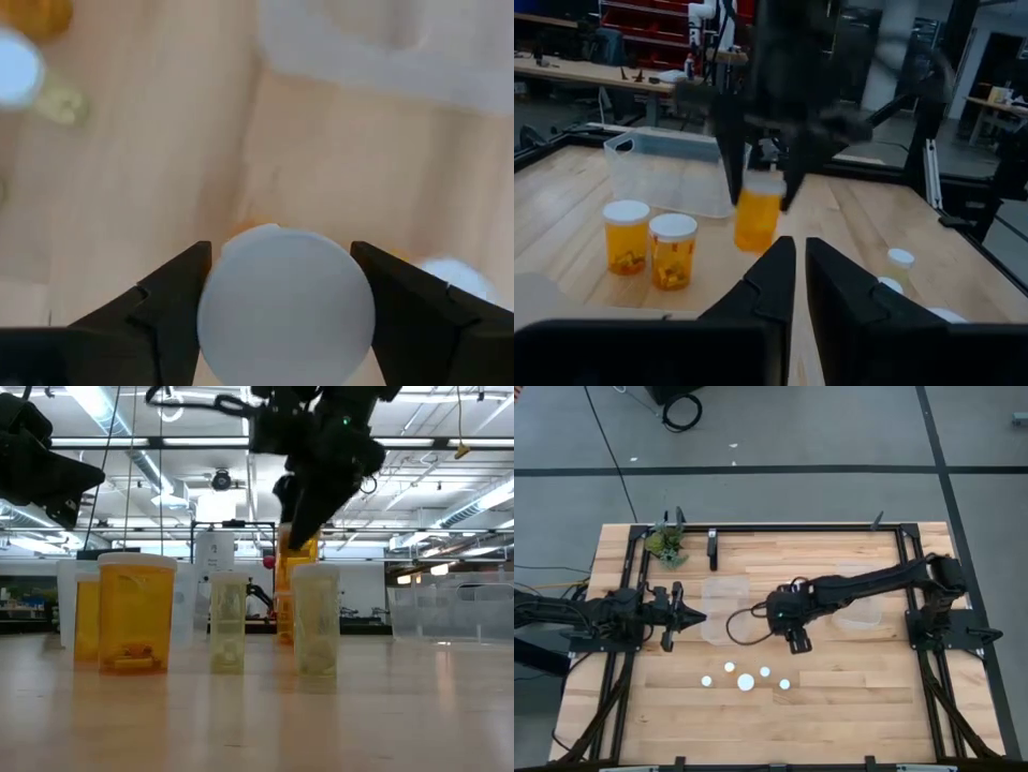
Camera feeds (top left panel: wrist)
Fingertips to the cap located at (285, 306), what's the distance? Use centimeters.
3.0 cm away.
